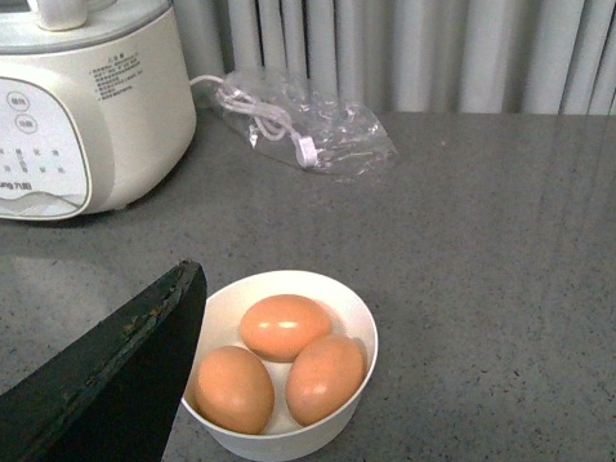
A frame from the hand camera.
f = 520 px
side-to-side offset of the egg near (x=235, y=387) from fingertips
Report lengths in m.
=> left 0.079
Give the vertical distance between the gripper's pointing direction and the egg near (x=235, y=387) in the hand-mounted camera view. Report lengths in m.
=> down 0.178
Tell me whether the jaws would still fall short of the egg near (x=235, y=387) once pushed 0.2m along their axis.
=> No
